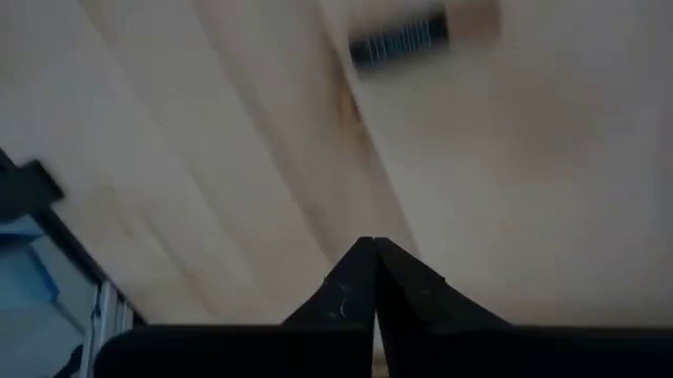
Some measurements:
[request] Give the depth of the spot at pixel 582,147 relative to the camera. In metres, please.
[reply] Looks like 0.123 metres.
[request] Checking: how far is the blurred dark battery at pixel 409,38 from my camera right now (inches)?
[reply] Approximately 4.7 inches.
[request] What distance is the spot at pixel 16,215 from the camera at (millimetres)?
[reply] The camera is 200 millimetres from the spot at pixel 16,215.
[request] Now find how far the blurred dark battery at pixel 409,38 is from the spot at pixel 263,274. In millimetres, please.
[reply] 138 millimetres
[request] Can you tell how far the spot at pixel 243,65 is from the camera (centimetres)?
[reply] Looks like 13.9 centimetres.
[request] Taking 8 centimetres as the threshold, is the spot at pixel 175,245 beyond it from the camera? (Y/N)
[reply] Y
